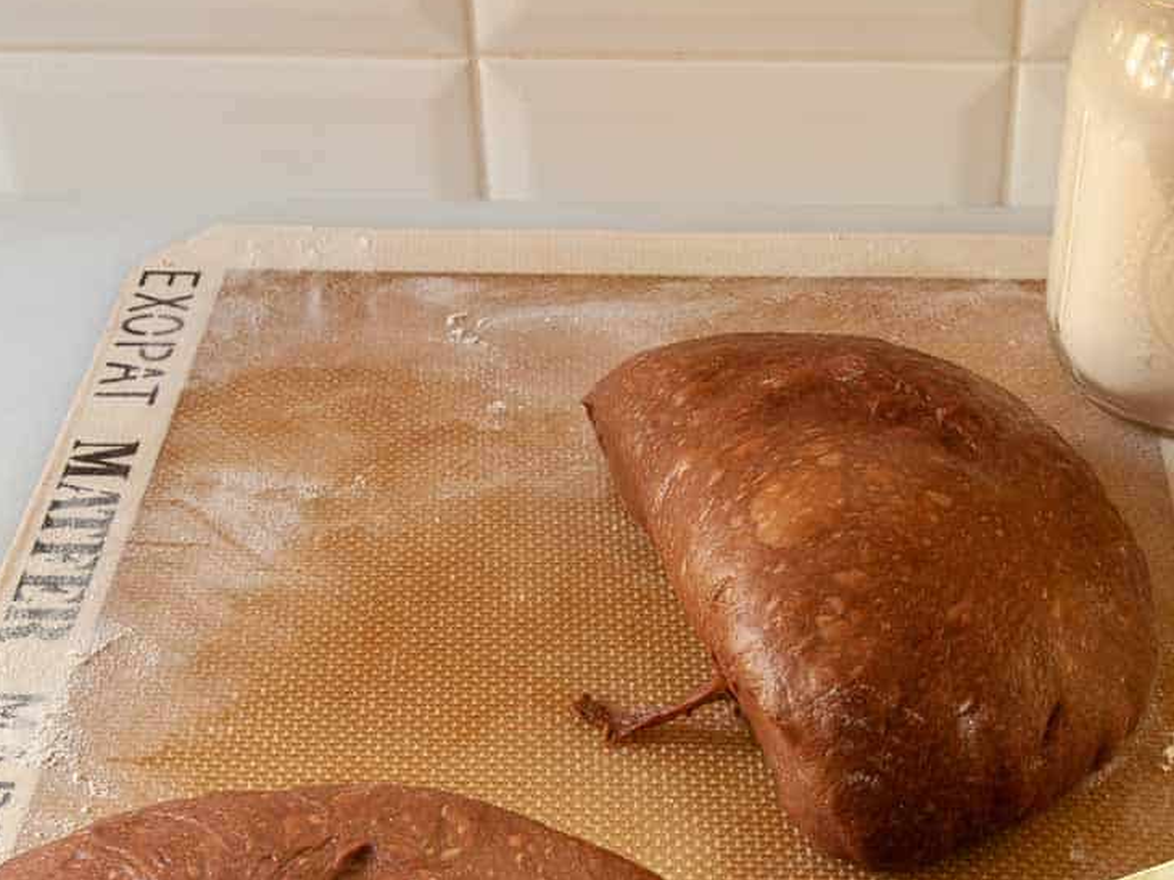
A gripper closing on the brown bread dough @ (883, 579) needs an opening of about 12 cm.
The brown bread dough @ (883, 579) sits 65 cm from the camera.
